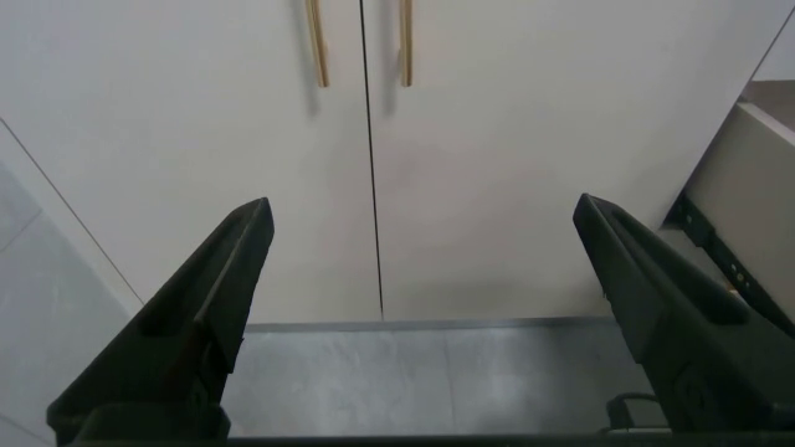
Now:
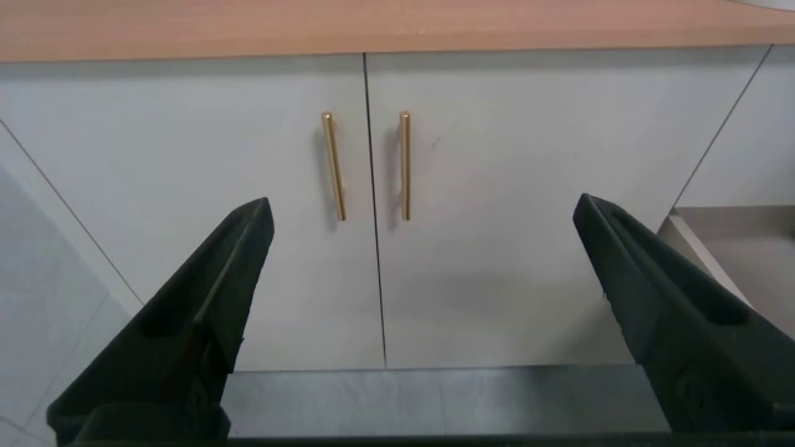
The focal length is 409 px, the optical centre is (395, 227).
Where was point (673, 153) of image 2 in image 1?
out of view
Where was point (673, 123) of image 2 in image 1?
out of view
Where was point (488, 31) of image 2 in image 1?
out of view
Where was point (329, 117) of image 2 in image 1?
out of view
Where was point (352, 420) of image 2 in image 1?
[344, 383]
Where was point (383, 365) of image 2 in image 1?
[379, 318]
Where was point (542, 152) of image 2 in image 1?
out of view
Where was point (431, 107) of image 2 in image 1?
out of view
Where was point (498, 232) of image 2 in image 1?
[521, 120]
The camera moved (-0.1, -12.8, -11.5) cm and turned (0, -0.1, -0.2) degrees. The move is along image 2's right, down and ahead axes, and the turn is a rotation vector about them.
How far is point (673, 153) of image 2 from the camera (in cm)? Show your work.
Same point in image 1: out of view, so can't triangulate
Depth by eye ≈ 49.0 cm
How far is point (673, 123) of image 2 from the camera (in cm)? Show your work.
Same point in image 1: out of view, so can't triangulate
Depth by eye ≈ 46.0 cm
